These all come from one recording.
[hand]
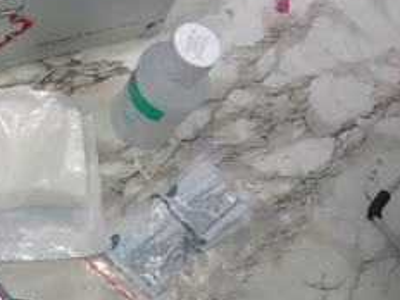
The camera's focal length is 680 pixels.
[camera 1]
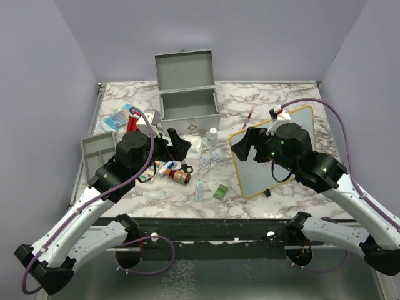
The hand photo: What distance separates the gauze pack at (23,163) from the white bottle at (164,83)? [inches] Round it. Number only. 4
